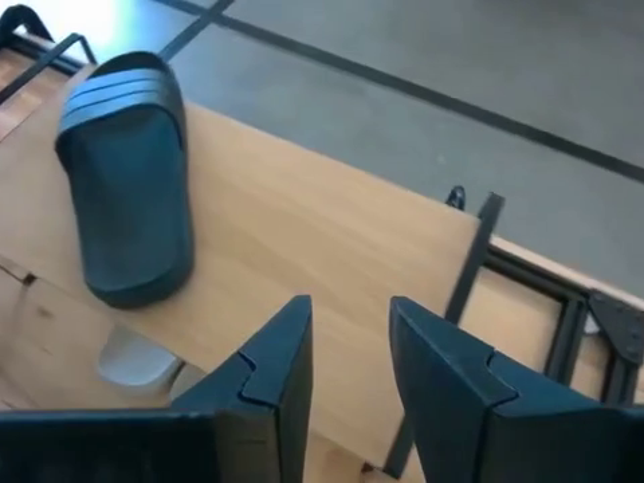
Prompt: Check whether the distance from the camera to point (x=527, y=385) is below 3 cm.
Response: No.

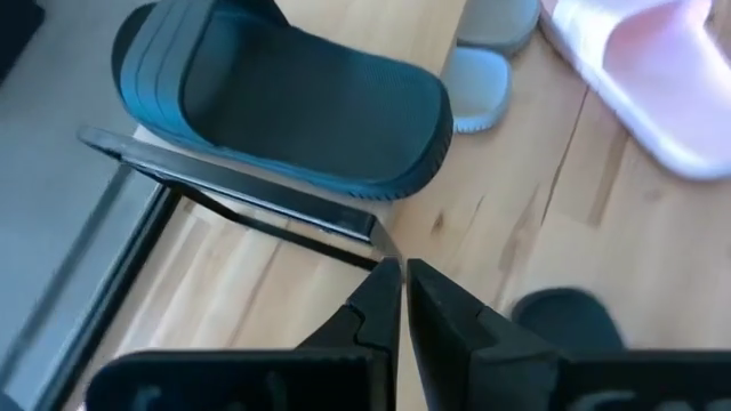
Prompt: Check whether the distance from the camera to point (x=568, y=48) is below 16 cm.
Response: No.

